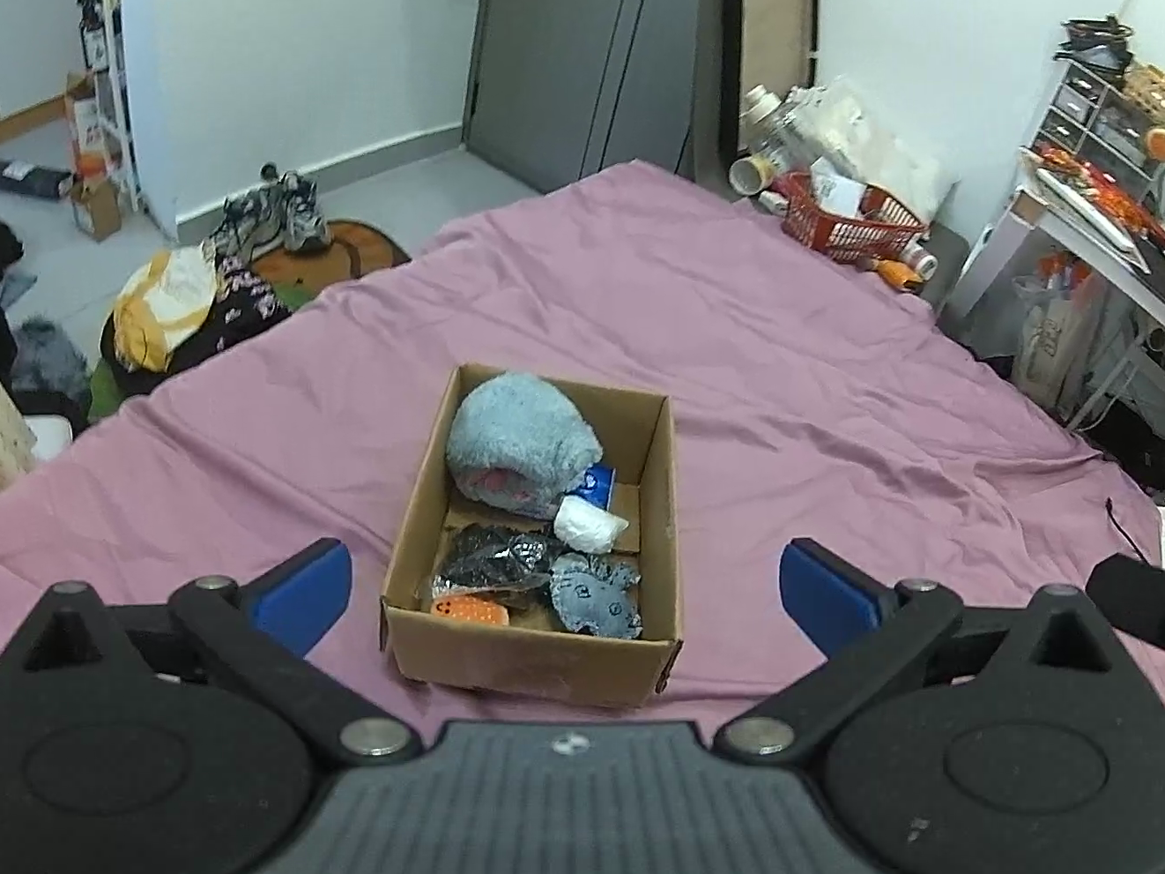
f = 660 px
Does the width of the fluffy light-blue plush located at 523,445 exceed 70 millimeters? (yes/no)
Yes
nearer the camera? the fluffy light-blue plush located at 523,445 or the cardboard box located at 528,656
The cardboard box
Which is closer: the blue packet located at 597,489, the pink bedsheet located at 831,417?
The blue packet
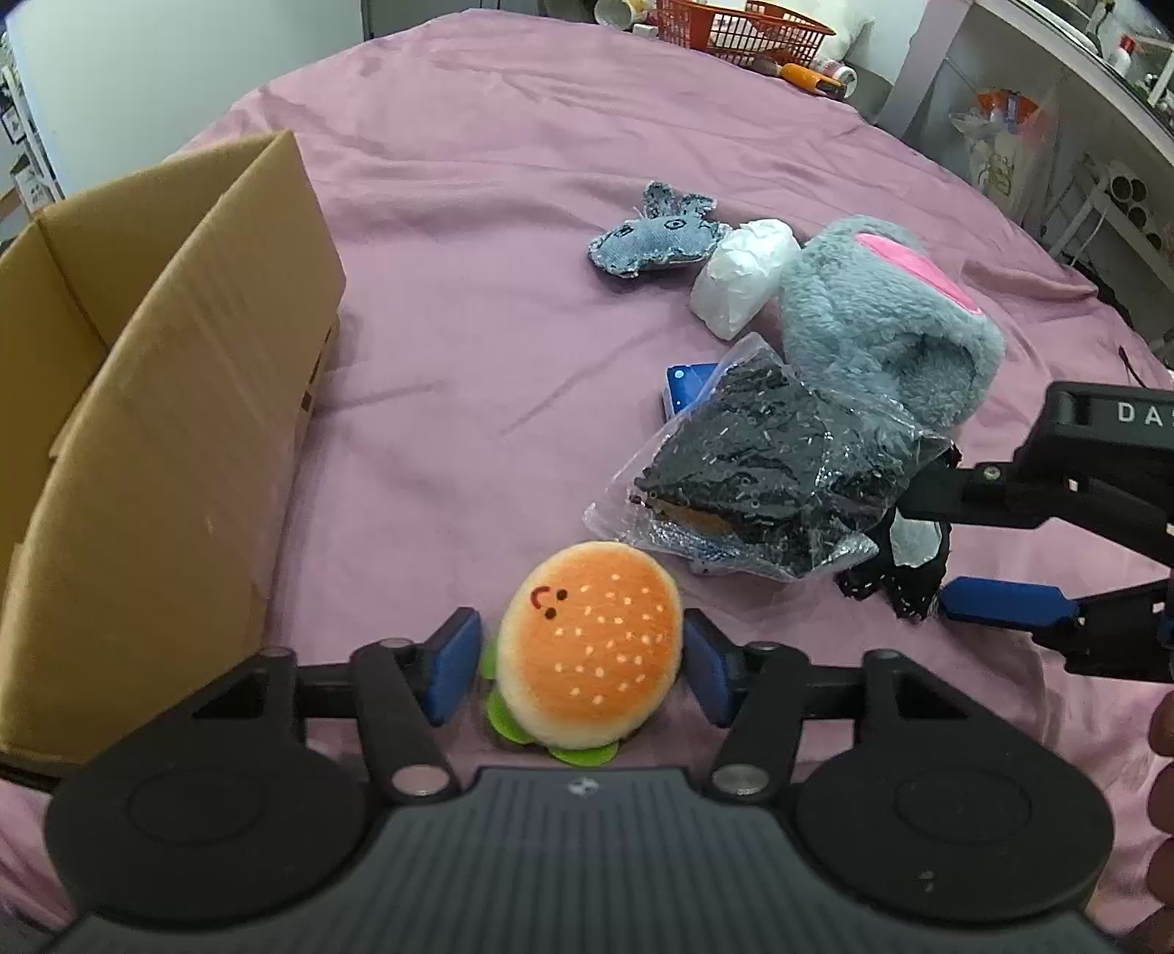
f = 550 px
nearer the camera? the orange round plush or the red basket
The orange round plush
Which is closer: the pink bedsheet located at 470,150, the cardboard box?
The cardboard box
